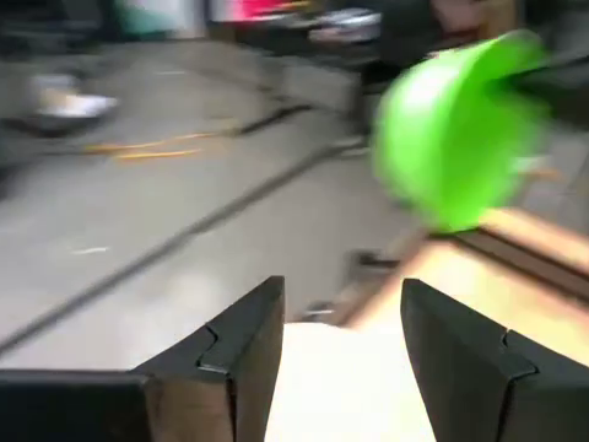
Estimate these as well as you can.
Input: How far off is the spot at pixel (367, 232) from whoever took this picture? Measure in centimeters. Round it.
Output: 206
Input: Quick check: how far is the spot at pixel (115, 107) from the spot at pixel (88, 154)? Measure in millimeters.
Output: 766
